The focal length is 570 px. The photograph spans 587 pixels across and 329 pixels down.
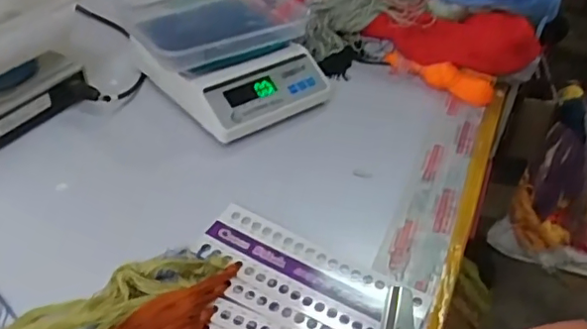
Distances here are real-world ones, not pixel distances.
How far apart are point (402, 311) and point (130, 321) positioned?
0.257 meters

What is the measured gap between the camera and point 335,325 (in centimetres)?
54.3

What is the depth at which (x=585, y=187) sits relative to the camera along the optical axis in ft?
4.952

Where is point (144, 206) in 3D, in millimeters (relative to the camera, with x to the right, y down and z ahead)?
(-194, 55, 740)

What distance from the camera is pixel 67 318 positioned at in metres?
0.509

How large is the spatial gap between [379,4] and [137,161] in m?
0.448

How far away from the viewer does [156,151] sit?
75.3 centimetres

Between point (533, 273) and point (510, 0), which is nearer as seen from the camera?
point (510, 0)

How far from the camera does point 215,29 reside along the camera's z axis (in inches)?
33.59

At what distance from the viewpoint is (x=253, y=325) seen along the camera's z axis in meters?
0.535

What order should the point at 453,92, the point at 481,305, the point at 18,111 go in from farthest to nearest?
the point at 481,305
the point at 453,92
the point at 18,111

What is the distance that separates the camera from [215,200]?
0.737m

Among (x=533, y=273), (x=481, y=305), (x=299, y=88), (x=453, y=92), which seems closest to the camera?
(x=299, y=88)

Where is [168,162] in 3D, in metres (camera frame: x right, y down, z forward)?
(-0.163, -0.003, 0.739)

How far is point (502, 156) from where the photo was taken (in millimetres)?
1266

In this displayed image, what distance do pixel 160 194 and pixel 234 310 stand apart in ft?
0.804

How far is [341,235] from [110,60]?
16.28 inches

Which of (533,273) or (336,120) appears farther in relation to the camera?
(533,273)

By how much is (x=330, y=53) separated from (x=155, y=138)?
313 mm

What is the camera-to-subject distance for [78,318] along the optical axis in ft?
1.672

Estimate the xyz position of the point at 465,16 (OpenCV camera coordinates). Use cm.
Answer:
(26.7, -23.0, 88.7)

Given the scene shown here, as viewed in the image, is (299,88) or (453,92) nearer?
(299,88)

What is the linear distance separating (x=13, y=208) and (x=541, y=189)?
1279 millimetres
